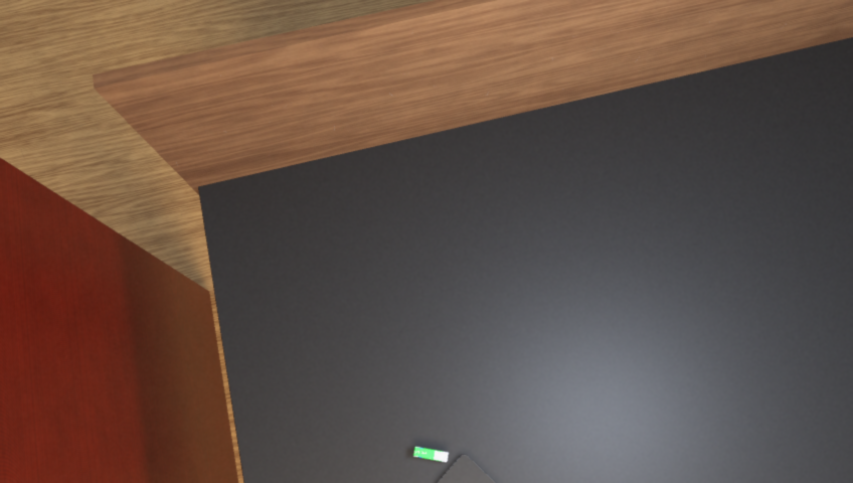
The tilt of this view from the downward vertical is 16°.
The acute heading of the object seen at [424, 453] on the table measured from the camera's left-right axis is 10°.
